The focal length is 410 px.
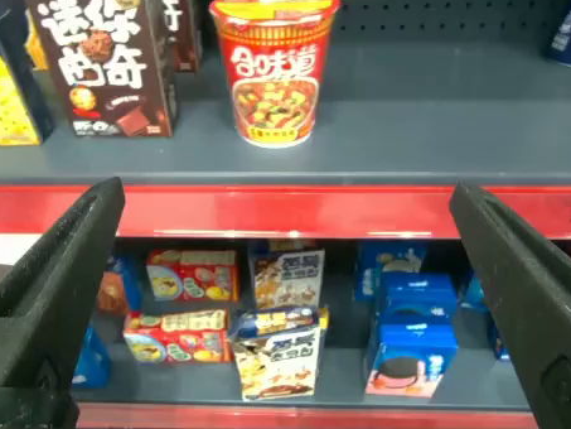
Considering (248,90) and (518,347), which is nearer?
(518,347)

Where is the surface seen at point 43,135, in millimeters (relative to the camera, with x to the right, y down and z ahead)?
(-207, -68, 343)

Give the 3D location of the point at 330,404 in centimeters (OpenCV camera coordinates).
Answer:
(6.4, 26.9, 59.4)

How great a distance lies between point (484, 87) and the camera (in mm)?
441

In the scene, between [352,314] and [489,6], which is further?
[352,314]

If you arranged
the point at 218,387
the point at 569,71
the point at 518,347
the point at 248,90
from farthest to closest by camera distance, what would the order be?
the point at 218,387 → the point at 569,71 → the point at 248,90 → the point at 518,347

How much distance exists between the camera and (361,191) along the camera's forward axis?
318mm

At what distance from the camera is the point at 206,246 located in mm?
656

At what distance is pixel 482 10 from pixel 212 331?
1.756 feet

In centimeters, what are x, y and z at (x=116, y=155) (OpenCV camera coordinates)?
(-13.8, -4.8, 33.3)

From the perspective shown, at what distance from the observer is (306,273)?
0.609m

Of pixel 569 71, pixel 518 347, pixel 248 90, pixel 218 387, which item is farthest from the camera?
pixel 218 387

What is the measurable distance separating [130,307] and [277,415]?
278 mm

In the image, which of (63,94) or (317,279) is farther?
(317,279)

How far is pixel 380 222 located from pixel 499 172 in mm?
99

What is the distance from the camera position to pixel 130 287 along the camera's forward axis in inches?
25.31

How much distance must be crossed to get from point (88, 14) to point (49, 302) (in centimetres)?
27.5

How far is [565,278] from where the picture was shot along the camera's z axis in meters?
0.094

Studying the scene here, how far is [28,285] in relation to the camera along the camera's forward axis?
0.086 meters

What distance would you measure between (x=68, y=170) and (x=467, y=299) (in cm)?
63.8

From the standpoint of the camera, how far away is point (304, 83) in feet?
1.015

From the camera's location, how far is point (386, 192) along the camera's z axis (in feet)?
1.046

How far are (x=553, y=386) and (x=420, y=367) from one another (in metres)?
0.508
